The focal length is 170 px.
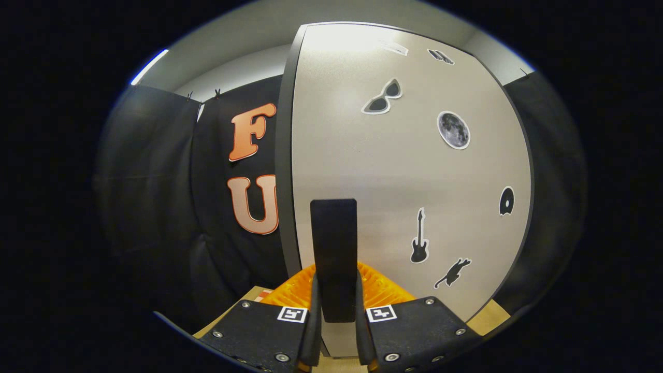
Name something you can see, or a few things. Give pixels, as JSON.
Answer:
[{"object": "small running animal", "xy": [452, 273]}, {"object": "shoe cabinet door", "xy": [393, 181]}]

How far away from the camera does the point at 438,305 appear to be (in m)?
0.053
